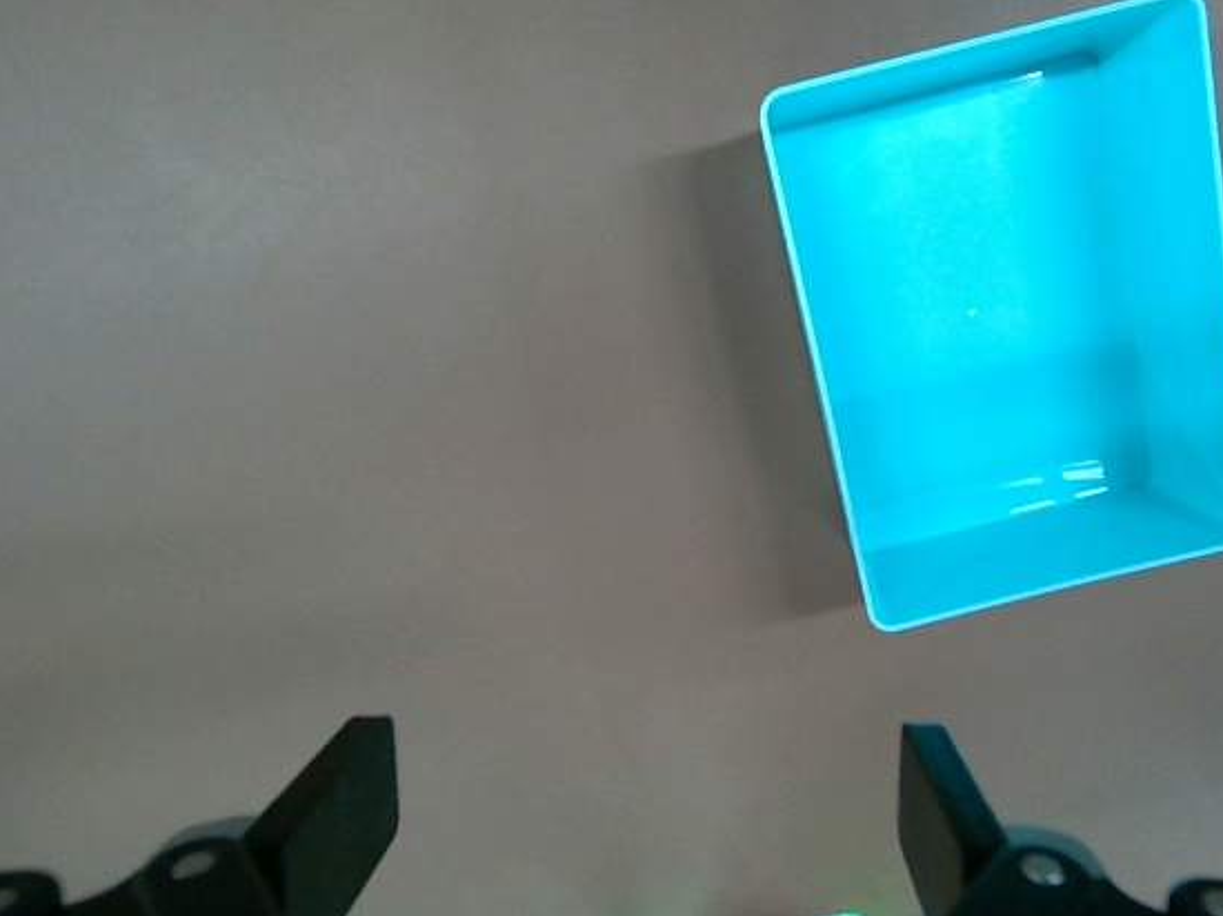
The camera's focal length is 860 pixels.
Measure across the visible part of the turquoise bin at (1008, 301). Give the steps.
Real size ≈ 32.3 cm
Opposite edges: (975, 37), (1095, 580)
Size in pixels = √((1095 − 975)² + (580 − 37)²) = 556 px
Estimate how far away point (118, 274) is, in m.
0.559
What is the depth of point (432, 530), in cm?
60.5
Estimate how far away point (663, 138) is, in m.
0.552
